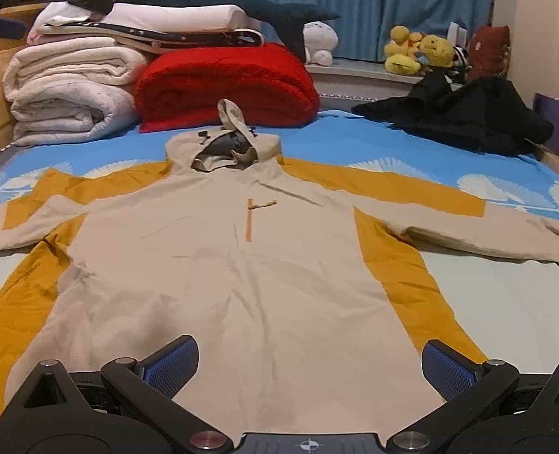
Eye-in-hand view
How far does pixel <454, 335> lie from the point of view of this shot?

Around 311 mm

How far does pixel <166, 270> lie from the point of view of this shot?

Around 442 mm

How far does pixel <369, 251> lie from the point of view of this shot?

Around 489 mm

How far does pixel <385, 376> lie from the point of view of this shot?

Around 298 mm

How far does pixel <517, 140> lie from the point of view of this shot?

Around 949 mm

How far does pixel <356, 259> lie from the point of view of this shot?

Around 472 mm

